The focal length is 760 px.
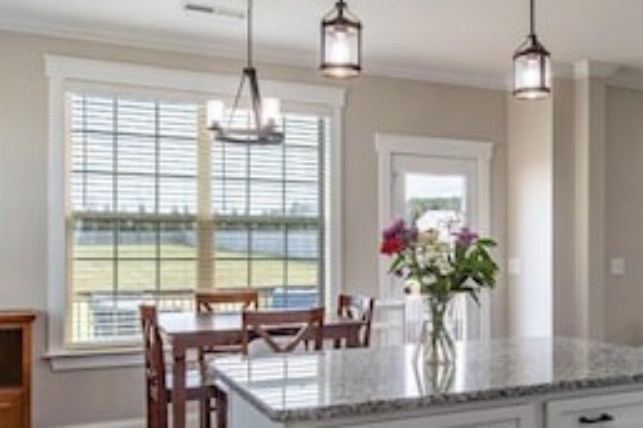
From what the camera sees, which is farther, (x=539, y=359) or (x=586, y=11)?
(x=586, y=11)

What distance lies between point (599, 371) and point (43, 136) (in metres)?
3.84

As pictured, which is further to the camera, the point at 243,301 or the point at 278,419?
the point at 243,301

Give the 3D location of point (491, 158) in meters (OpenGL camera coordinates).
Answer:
(1.43, 0.46, -6.23)

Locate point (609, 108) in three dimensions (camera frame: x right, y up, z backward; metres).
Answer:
(2.39, 0.87, -6.08)

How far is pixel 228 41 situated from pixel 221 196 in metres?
1.07

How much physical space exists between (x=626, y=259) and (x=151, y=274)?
3773 millimetres

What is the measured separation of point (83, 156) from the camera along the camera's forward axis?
5131 millimetres

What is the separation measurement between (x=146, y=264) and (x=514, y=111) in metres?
3.19

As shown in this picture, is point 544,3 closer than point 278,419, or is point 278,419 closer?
point 278,419

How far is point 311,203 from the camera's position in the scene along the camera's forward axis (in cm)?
571

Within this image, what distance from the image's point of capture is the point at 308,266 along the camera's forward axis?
569 cm

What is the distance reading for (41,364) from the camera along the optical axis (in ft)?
16.4

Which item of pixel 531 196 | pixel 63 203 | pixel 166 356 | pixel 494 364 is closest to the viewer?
pixel 494 364

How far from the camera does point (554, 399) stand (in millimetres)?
2307

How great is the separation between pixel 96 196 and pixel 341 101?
185 cm

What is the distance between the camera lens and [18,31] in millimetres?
4989

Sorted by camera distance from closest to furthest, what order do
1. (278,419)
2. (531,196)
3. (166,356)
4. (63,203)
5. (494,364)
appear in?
(278,419) < (494,364) < (166,356) < (63,203) < (531,196)

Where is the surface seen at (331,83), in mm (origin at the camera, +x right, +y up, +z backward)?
(95, 972, -5731)

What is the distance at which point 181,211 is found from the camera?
5.38m

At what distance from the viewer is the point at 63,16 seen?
16.1 ft

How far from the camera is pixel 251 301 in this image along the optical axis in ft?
17.0

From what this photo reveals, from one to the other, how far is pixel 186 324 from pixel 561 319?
10.1 feet
